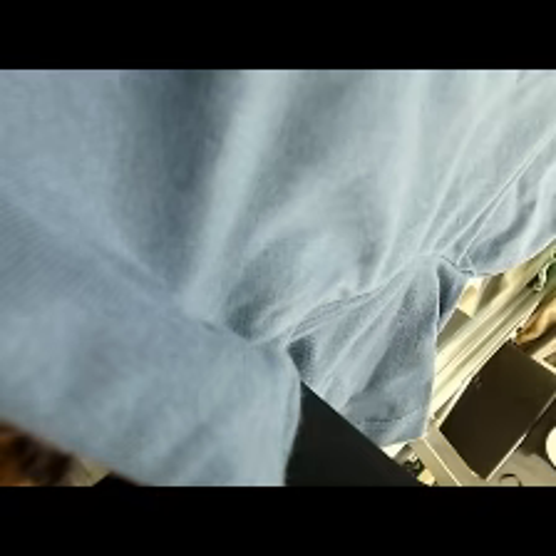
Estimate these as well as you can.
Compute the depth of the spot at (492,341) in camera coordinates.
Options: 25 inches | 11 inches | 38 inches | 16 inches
25 inches
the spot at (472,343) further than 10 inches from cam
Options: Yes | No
Yes
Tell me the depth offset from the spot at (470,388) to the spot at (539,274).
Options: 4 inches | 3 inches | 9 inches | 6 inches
4 inches
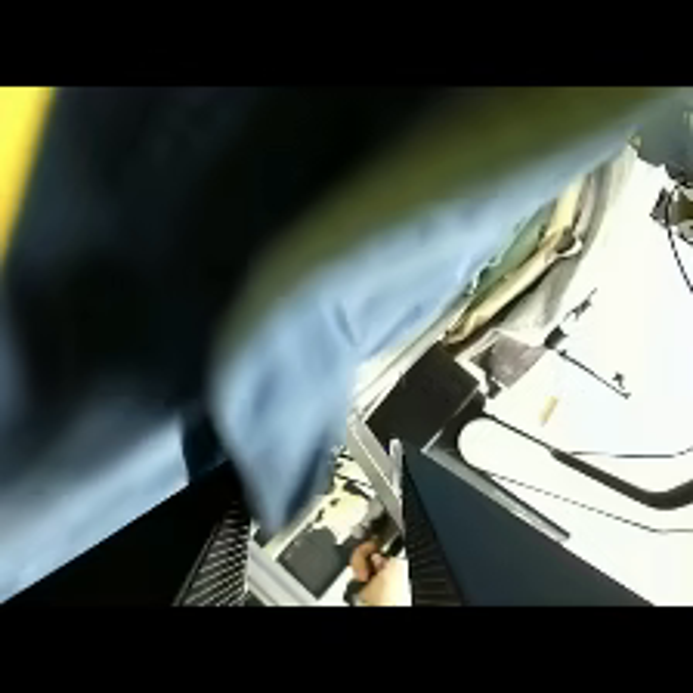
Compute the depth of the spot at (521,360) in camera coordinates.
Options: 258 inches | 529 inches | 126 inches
126 inches
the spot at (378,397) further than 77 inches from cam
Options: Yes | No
No
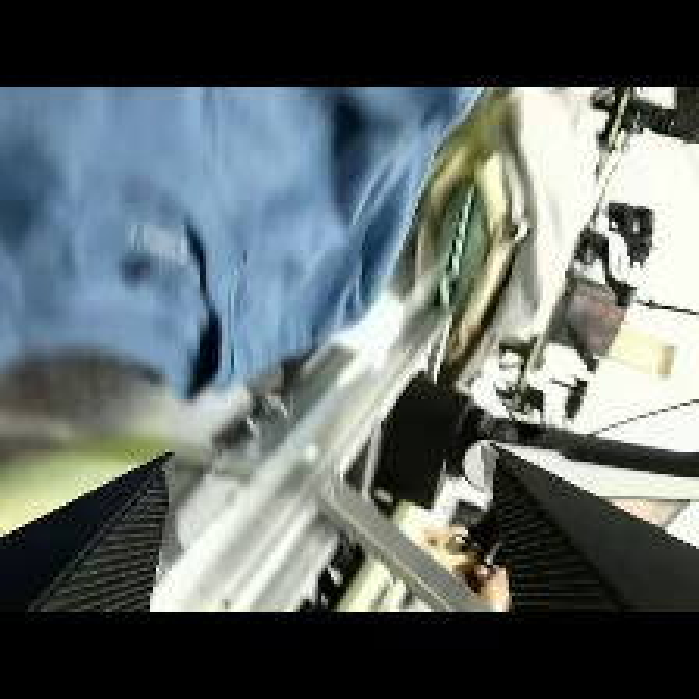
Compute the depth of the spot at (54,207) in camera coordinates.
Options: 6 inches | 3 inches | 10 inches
10 inches
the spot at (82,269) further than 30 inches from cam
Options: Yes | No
No
